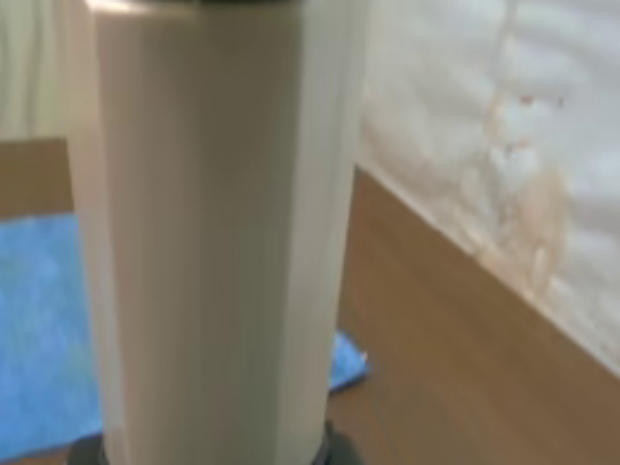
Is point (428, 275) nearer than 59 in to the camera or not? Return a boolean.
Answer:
true
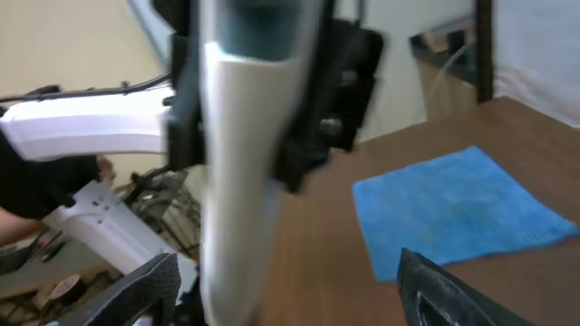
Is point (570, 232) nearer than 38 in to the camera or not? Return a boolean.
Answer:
true
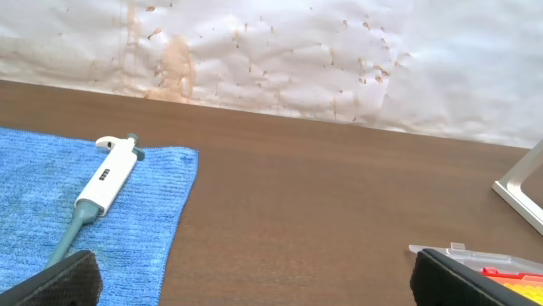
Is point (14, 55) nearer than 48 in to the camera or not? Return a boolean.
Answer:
true
